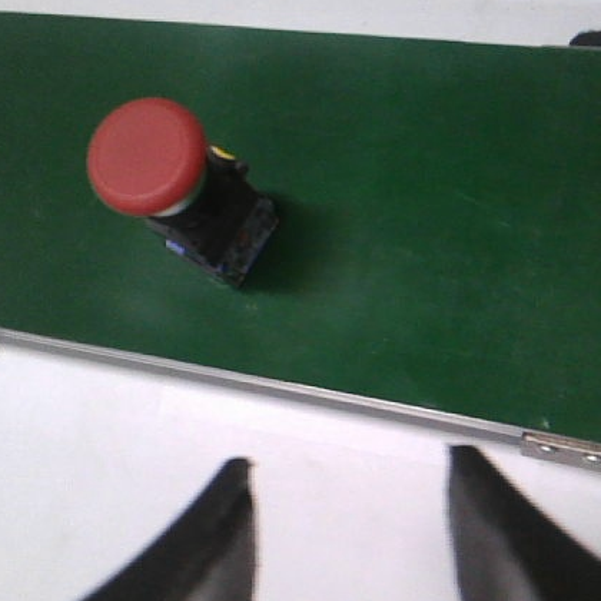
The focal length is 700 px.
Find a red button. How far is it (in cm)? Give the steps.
Position in the image: (146, 150)
Edges: (88, 156), (205, 156)
Size in pixels = 205 − 88 = 117 px
True size ≈ 3.4 cm
Depth = focal length × true size ÷ size in pixels = 700 × 3.4 ÷ 117 = 20.3 cm
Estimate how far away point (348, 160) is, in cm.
28.2
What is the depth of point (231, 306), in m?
0.278
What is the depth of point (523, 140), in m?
0.269
